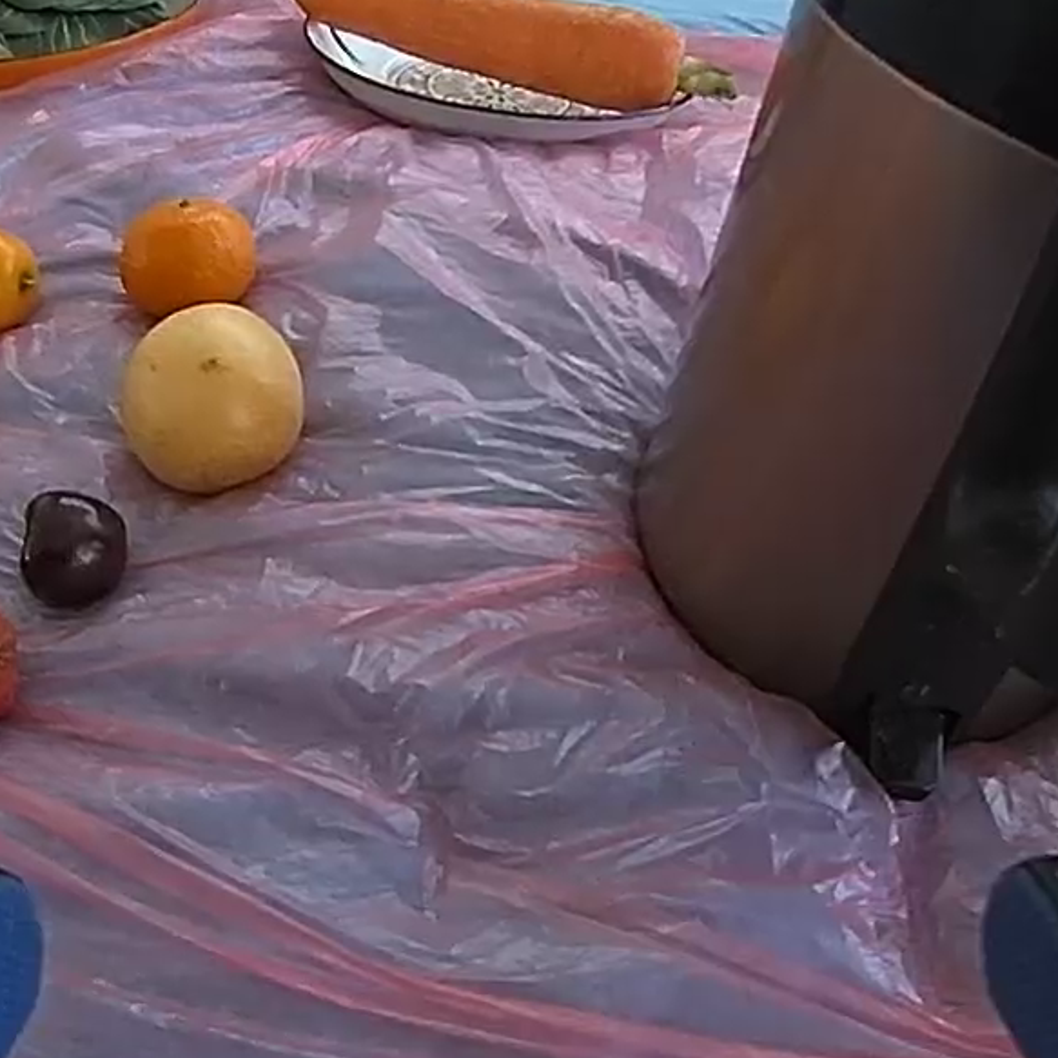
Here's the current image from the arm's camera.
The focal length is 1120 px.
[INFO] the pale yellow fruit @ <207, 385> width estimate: 5.0 cm.
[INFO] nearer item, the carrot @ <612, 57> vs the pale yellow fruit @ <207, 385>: The pale yellow fruit.
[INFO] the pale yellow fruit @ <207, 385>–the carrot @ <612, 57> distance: 28.3 cm.
